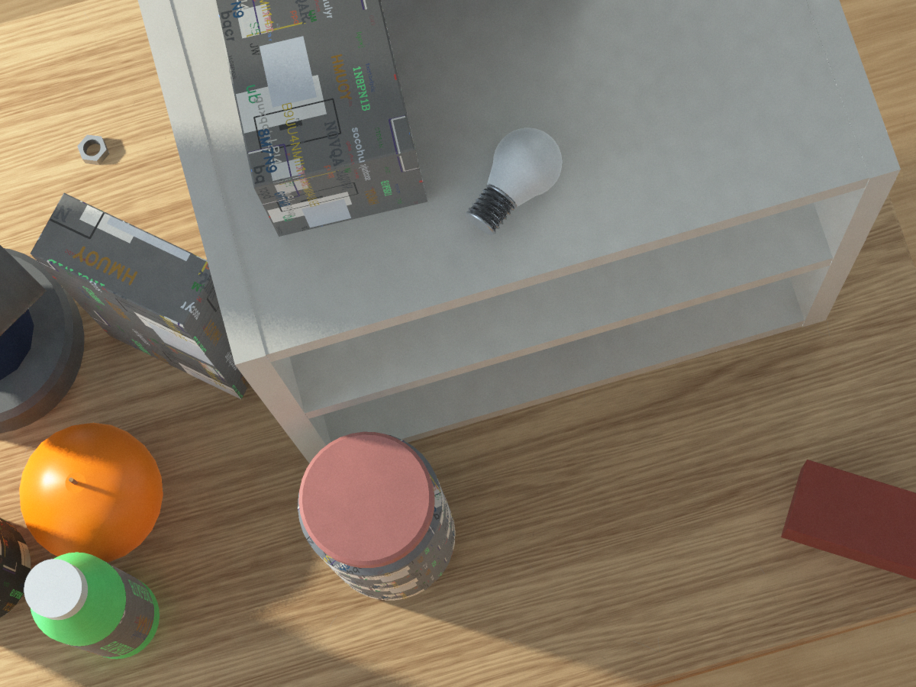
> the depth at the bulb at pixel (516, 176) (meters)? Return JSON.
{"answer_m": 0.883}
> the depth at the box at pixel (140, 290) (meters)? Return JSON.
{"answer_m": 1.014}
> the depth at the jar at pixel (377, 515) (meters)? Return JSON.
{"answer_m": 1.014}
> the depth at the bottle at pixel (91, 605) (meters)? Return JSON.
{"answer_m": 1.034}
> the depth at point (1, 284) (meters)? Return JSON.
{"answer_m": 1.054}
